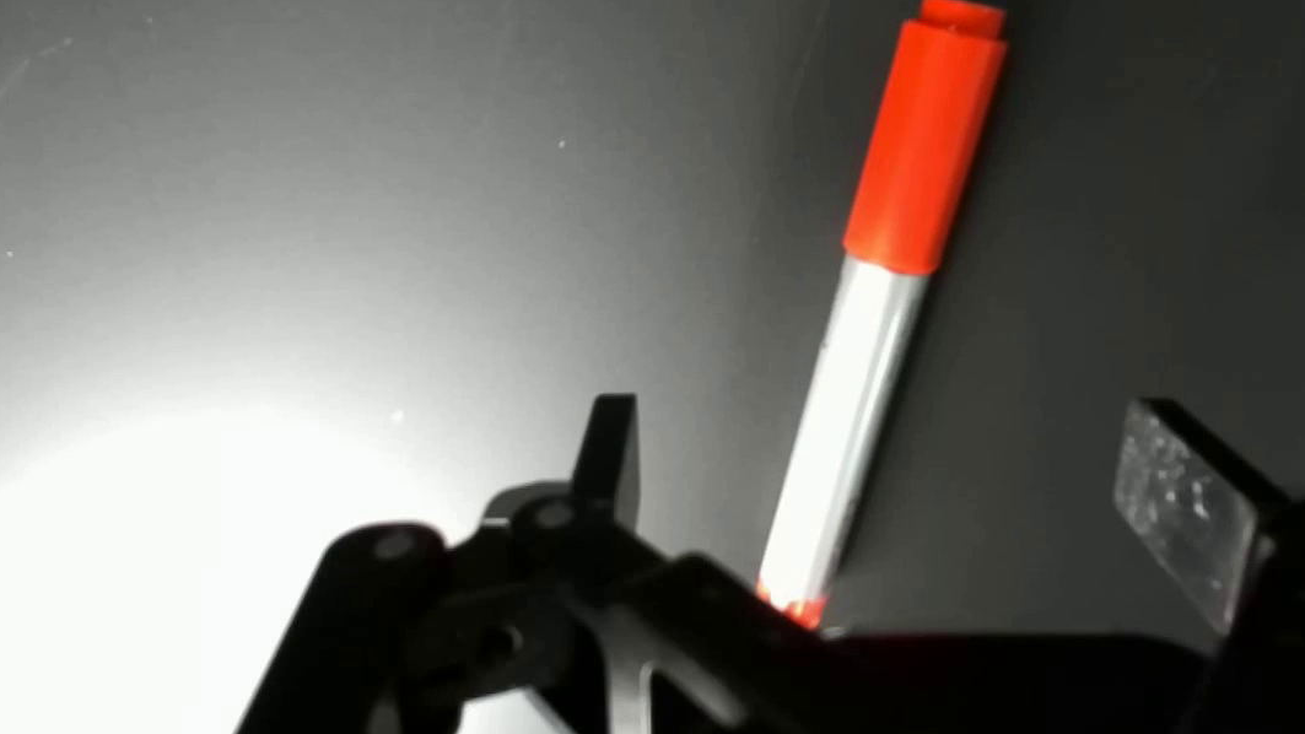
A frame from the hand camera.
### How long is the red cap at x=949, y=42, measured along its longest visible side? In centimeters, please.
4.9

